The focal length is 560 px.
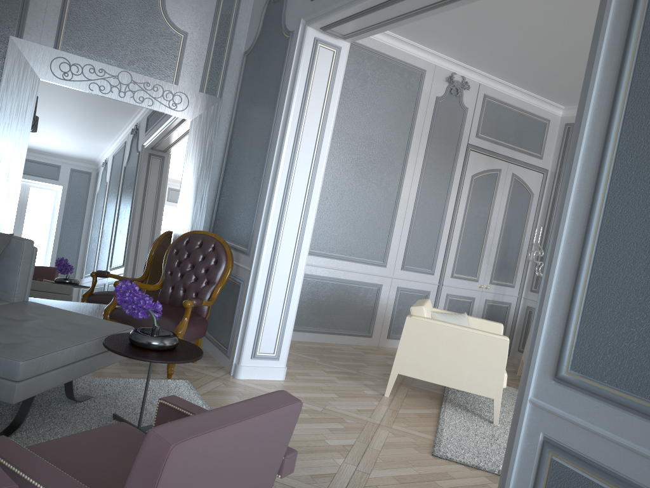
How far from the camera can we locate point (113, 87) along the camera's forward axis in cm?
379

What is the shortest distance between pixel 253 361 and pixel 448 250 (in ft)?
8.85

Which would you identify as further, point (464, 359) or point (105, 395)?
point (464, 359)

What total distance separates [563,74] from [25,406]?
4804 mm

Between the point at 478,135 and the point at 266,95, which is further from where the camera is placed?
the point at 478,135

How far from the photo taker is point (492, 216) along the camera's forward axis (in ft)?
19.0

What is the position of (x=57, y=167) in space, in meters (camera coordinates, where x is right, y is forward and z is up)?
(-1.72, 3.63, 0.43)

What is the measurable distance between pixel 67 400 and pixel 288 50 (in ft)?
7.68

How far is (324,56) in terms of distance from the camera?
11.4 feet

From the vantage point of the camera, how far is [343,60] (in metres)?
3.56

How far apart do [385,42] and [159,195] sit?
237cm

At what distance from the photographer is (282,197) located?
11.4 feet

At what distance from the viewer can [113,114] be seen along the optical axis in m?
3.80

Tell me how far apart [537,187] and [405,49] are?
87.0 inches

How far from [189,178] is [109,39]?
1061mm

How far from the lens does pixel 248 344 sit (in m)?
3.47

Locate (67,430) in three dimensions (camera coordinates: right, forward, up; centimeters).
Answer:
(-105, 229, -80)

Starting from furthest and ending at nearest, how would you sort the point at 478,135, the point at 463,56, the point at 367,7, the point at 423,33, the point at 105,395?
the point at 478,135 → the point at 463,56 → the point at 423,33 → the point at 367,7 → the point at 105,395

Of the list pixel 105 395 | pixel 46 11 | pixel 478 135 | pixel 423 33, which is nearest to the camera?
pixel 105 395

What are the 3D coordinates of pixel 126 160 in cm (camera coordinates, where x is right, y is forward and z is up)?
(-136, 385, 50)

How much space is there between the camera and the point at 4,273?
108 inches

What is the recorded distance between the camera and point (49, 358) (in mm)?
2101

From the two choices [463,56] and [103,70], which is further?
[463,56]
